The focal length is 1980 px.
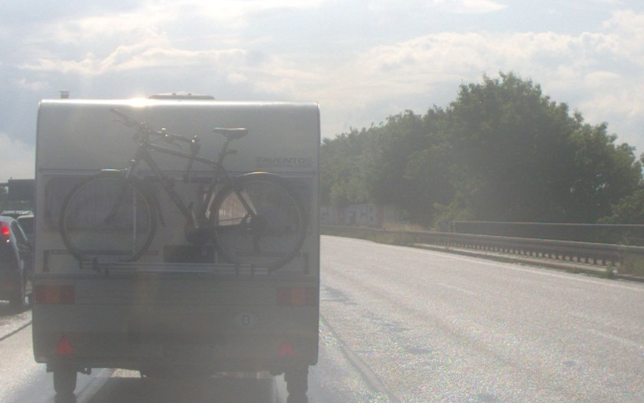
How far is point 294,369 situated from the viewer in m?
14.7

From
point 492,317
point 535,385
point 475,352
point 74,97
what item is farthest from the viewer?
point 492,317

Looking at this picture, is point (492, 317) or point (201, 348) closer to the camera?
point (201, 348)

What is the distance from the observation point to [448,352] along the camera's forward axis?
21.8m

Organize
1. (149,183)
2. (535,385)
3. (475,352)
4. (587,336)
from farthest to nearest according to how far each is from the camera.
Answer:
(587,336) → (475,352) → (535,385) → (149,183)

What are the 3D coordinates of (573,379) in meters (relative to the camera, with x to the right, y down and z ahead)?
(2.33, 1.64, 18.43)

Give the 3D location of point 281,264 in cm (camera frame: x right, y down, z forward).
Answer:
(-30, 45, 1445)

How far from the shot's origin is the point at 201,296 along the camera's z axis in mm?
14376

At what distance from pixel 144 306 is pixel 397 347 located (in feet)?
28.4

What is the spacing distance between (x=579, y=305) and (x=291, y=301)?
1879 centimetres

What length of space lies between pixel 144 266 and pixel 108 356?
2.72 feet

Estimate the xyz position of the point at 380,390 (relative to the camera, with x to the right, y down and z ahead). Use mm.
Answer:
(507, 1620, 17097)

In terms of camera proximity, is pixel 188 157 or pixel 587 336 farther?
pixel 587 336

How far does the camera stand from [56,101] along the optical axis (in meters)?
14.7

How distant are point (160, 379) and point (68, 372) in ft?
2.46

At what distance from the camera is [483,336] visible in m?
25.1

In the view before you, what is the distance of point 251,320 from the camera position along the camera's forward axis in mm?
14408

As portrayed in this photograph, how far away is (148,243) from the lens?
14349 millimetres

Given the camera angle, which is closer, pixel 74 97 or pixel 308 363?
pixel 308 363

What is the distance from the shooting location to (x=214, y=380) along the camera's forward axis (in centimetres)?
1487

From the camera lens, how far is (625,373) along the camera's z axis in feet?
62.7

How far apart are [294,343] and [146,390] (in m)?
2.90

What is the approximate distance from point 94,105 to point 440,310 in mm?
16586
